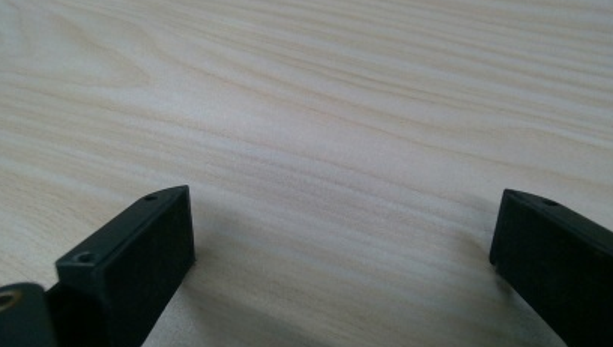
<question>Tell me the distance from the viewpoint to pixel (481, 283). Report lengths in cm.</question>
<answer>9.4 cm.</answer>
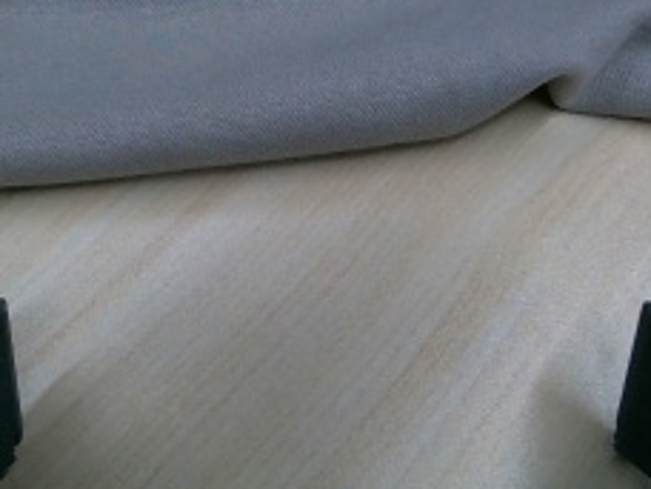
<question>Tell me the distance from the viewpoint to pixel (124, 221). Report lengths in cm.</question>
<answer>11.3 cm.</answer>
